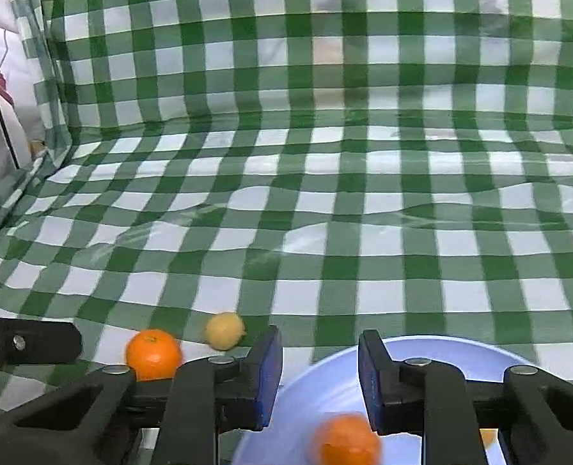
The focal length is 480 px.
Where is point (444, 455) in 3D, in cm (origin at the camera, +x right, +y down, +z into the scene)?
(2.3, 3.3, 6.2)

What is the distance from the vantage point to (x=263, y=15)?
0.478 meters

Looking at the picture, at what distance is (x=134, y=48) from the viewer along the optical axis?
20.13 inches

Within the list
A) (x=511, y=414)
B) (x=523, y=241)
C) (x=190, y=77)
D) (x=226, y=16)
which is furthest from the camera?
(x=190, y=77)

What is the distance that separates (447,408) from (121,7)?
549 millimetres

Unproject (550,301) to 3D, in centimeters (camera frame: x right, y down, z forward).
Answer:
(18.7, 5.0, 30.1)

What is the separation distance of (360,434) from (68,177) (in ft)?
1.453

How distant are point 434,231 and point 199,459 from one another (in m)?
0.338

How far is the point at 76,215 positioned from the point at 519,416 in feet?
1.435

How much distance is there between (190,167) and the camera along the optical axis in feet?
1.609

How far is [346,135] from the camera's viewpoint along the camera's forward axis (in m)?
0.497

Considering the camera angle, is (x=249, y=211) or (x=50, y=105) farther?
(x=50, y=105)

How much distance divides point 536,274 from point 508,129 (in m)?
0.221

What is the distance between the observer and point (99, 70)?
526 millimetres

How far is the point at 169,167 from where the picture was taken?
49.5cm

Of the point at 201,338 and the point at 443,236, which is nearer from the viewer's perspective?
the point at 201,338

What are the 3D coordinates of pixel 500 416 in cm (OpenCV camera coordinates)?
(4.2, 3.7, 8.4)

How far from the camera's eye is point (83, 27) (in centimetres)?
50.0

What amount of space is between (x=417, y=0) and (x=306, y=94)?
0.161 metres

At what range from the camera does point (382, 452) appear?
0.769ft

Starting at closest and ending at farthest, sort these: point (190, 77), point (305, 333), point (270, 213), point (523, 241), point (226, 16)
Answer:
point (305, 333)
point (523, 241)
point (270, 213)
point (226, 16)
point (190, 77)

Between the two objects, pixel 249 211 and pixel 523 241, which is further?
pixel 249 211

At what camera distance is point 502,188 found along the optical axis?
399 millimetres
